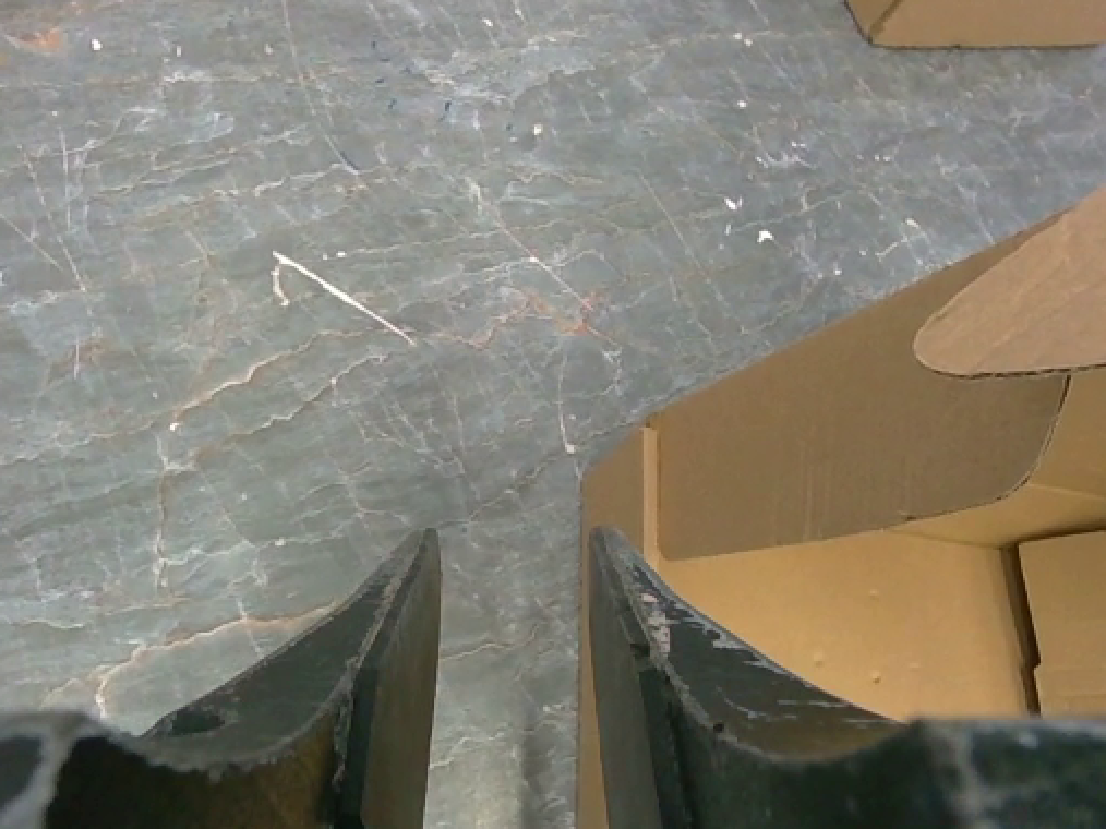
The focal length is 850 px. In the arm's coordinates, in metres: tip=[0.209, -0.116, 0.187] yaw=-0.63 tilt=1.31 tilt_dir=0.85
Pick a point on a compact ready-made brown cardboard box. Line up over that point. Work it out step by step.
Compact ready-made brown cardboard box: pixel (936, 505)
Going straight down, the gripper lands at: (347, 684)
Error right in the picture ≈ 0.101 m
Error up in the picture ≈ 0.019 m
Picture right, in the arm's axes = (cos(yaw), sin(yaw)) = (cos(-0.63), sin(-0.63)) = (0.808, -0.589)
Picture up, in the arm's axes = (-sin(yaw), cos(yaw)) = (0.589, 0.808)
Move = error right × picture right + error up × picture up = 0.101 × (0.808, -0.589) + 0.019 × (0.589, 0.808) = (0.093, -0.044) m
Goal = tip + move = (0.209, -0.116) + (0.093, -0.044) = (0.302, -0.160) m
Length of the move = √(0.093² + (-0.044)²) = 0.103 m
Lined up to begin with (within 0.02 m)? 0.103 ≥ 0.02, so no
